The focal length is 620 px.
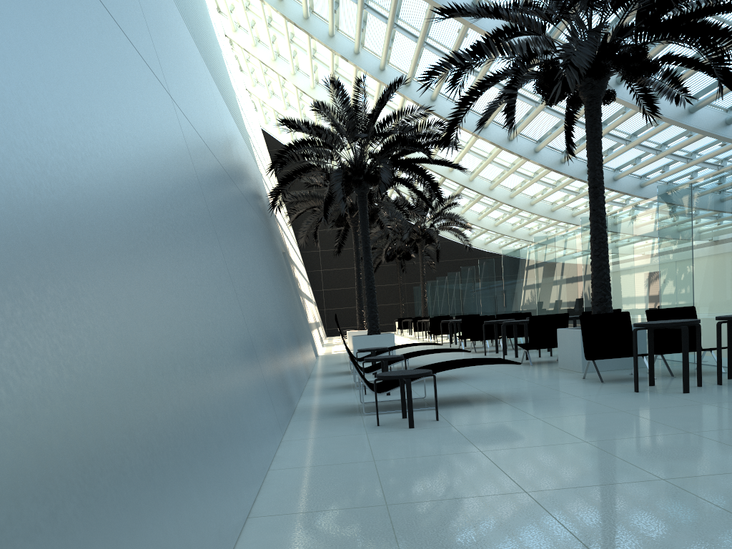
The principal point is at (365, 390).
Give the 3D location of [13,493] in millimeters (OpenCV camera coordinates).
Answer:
(-801, 235, 1418)

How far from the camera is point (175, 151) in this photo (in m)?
4.99

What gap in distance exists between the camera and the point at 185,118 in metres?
6.17

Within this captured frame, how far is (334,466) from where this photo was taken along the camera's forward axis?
4.66 metres

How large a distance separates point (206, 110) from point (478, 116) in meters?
14.5

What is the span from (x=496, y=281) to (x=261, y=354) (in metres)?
15.2

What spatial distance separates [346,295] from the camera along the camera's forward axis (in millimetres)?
39586

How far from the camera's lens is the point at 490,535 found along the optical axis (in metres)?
3.01

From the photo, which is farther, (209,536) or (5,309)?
(209,536)

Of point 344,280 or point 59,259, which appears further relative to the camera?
point 344,280

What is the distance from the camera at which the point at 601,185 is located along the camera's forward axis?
9527mm

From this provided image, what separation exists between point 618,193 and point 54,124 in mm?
23593

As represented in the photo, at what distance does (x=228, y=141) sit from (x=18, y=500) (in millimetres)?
10192

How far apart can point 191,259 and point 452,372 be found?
7.18m

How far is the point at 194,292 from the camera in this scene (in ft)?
13.3

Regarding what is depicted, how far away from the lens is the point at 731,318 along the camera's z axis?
6.89 meters

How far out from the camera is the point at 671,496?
3361 millimetres

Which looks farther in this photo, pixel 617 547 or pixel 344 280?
pixel 344 280

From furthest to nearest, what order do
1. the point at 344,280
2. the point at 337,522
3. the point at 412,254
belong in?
1. the point at 344,280
2. the point at 412,254
3. the point at 337,522

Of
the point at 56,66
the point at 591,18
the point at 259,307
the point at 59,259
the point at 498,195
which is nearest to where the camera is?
the point at 59,259

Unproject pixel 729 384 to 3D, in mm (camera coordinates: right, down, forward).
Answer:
(4148, -71, 7112)

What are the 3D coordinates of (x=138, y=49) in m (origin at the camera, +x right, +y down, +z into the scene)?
(-1.74, -2.60, 4.75)

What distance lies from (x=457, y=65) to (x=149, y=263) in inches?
307
